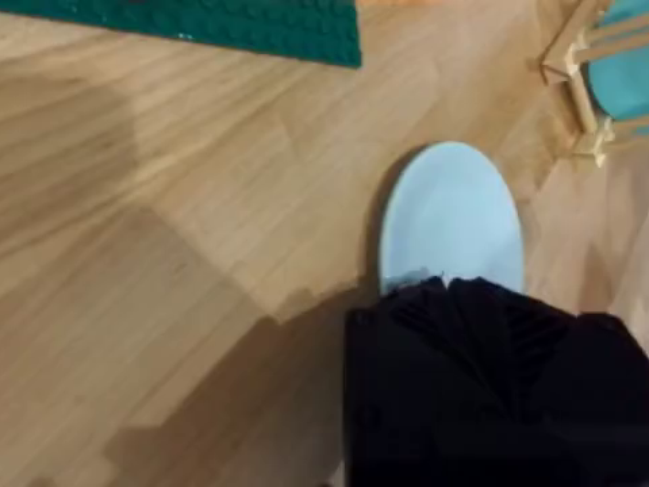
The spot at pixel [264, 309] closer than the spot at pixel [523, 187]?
Yes
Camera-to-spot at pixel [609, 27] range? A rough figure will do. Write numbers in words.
Thirty centimetres
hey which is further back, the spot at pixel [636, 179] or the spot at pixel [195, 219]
The spot at pixel [636, 179]
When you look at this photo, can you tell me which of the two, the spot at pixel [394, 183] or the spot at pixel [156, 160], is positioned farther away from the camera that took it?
The spot at pixel [394, 183]
